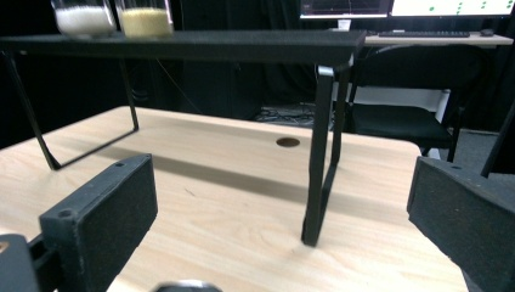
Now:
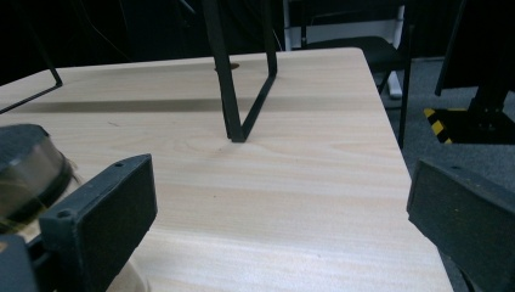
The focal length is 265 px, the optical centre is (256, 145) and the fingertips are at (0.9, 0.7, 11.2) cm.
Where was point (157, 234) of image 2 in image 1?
out of view
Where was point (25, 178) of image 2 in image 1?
out of view
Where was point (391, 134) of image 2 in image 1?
[458, 272]
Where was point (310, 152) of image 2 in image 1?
[379, 276]
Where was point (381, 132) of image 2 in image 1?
[448, 266]
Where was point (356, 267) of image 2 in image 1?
out of view
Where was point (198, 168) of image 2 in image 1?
[275, 269]
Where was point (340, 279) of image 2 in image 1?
out of view
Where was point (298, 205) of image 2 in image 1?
out of view
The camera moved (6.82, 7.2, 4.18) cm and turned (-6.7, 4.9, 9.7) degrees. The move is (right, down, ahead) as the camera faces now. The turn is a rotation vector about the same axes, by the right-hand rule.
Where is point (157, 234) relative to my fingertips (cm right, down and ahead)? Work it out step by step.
In image 1: out of view, so can't triangulate
Estimated depth ≈ 18.7 cm
Right of the camera = (x - centre x) × depth / focal length = (157 - 256) × 18.7 / 265 = -7.0 cm
Down from the camera = (y - centre y) × depth / focal length = (234 - 145) × 18.7 / 265 = 6.3 cm
From the fingertips = (right, down, depth) - fingertips = (-7.0, 6.3, 18.7) - (0.9, 0.7, 11.2) = (-7.9, 5.6, 7.5) cm
Would closing now pinch that exact spot? no
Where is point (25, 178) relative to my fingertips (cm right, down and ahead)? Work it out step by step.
In image 1: out of view, so can't triangulate
Estimated depth ≈ 8.5 cm
Right of the camera = (x - centre x) × depth / focal length = (25 - 256) × 8.5 / 265 = -7.4 cm
Down from the camera = (y - centre y) × depth / focal length = (178 - 145) × 8.5 / 265 = 1.1 cm
From the fingertips = (right, down, depth) - fingertips = (-7.4, 1.1, 8.5) - (0.9, 0.7, 11.2) = (-8.3, 0.4, -2.7) cm
Would closing now pinch that exact spot? no
